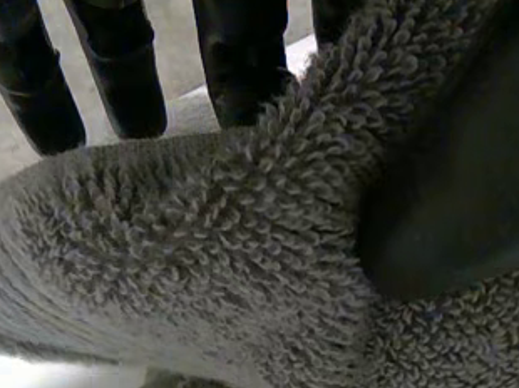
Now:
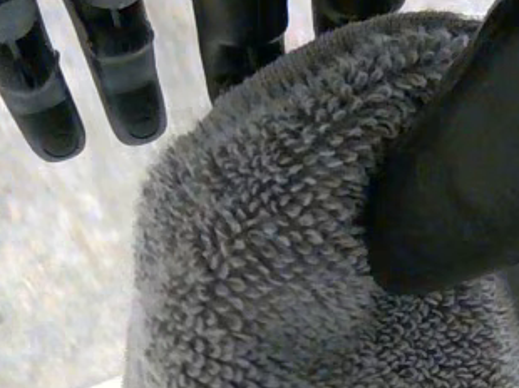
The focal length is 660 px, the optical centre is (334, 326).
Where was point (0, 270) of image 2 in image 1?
out of view
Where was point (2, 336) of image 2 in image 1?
out of view
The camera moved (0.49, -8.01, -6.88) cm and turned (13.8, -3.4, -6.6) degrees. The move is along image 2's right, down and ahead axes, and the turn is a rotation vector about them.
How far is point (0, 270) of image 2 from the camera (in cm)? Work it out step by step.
In image 1: out of view, so can't triangulate
Estimated depth: about 62.1 cm
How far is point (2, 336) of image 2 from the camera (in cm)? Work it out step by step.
In image 1: out of view, so can't triangulate
Estimated depth: about 63.3 cm
